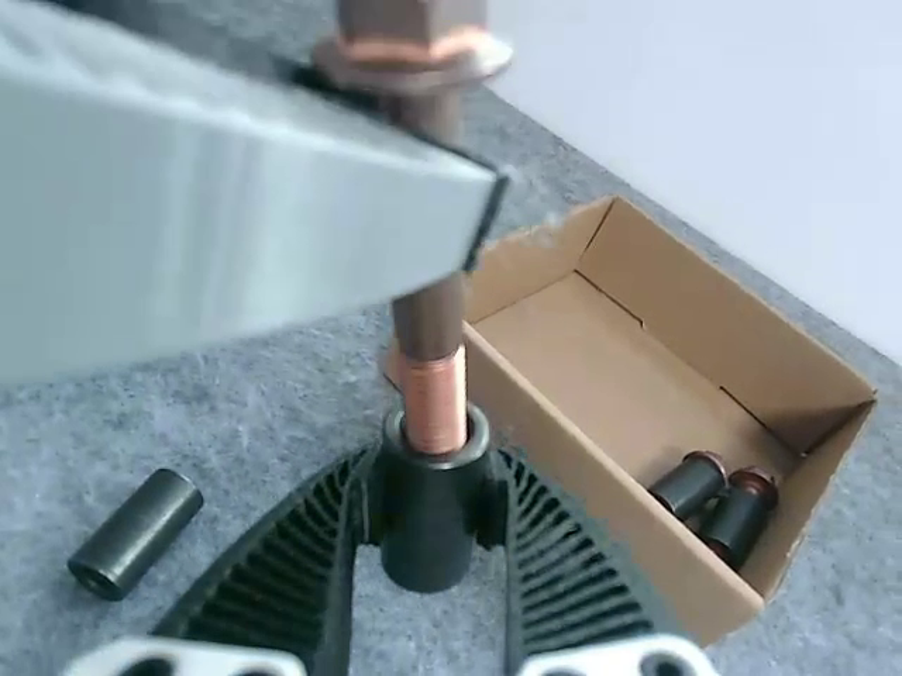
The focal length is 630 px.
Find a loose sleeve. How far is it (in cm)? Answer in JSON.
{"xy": [134, 533], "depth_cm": 17.7}
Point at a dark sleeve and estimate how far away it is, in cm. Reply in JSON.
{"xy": [424, 528], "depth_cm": 11.4}
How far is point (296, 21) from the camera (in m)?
0.479
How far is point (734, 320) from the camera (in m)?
0.308
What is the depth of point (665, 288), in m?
0.325
